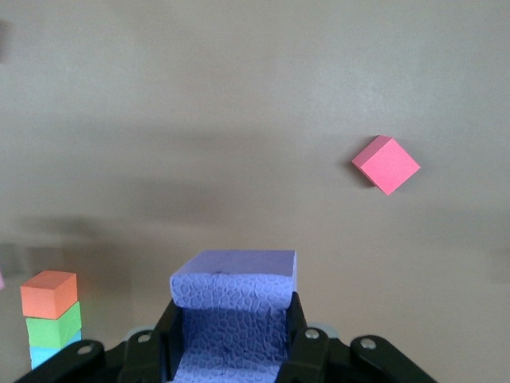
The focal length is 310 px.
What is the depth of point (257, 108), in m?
0.484
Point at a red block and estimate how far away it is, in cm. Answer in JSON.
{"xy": [47, 298], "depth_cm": 51.8}
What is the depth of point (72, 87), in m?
0.499
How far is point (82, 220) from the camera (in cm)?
55.7
